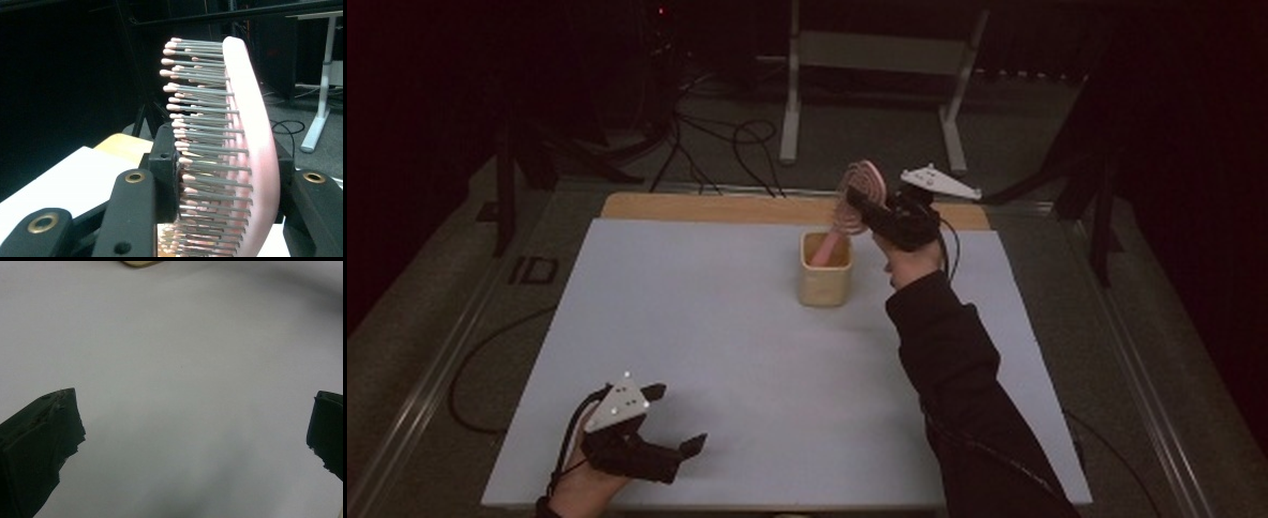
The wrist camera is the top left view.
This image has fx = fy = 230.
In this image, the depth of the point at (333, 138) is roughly 1.28 metres.
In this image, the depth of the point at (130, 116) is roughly 1.59 metres.
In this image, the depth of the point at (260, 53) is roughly 1.80 metres.
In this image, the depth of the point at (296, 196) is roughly 0.07 metres.
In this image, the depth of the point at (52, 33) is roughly 1.10 metres.
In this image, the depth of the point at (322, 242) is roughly 0.05 metres.
